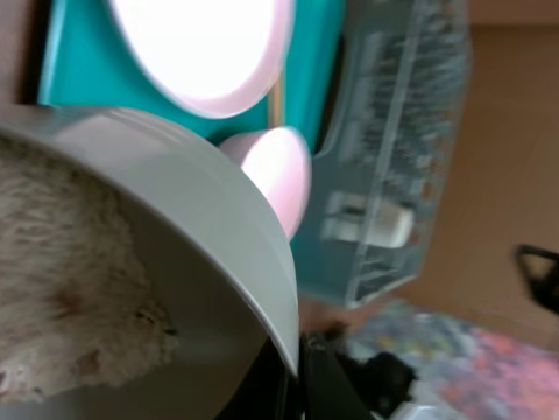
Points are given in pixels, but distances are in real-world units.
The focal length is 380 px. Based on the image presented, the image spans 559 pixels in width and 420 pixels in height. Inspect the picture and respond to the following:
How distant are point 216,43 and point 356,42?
8.24 inches

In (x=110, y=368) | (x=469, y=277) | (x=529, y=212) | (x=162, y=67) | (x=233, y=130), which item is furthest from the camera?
(x=469, y=277)

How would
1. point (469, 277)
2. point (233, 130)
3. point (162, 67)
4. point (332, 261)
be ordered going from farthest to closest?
1. point (469, 277)
2. point (332, 261)
3. point (233, 130)
4. point (162, 67)

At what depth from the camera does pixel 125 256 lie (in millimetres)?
124

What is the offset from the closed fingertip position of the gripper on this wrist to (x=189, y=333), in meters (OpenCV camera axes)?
(-0.034, 0.008, 0.035)

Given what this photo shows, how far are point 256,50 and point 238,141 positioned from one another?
3.67 inches

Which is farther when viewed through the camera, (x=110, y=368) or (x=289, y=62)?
(x=289, y=62)

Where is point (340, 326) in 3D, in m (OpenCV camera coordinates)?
(0.123, 0.233, 0.754)

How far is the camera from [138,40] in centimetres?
24.0

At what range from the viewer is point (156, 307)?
13.1cm

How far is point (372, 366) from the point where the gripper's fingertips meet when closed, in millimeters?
506

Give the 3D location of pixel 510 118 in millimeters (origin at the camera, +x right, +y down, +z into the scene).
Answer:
(600, -237, 947)

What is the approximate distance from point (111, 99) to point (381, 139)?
0.289 m

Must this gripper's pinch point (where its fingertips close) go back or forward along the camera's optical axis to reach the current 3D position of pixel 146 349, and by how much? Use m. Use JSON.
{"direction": "forward", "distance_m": 0.034}

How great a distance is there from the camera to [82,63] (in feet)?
0.721

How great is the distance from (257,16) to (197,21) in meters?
0.072

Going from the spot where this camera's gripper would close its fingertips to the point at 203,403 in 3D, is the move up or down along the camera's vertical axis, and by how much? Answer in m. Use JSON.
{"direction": "down", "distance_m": 0.031}

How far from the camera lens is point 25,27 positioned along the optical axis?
7.51 inches

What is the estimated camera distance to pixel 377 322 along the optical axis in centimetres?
113.4

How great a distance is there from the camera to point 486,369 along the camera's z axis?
3.238 feet

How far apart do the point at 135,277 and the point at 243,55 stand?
0.253 metres

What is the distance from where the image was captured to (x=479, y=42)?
3.223ft

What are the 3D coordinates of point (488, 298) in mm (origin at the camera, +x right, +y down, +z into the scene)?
(558, 235, 978)

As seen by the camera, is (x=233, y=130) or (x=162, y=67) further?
(x=233, y=130)

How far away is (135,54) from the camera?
0.776 ft

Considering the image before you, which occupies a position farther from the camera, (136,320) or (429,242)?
(429,242)

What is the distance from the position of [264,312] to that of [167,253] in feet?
0.203
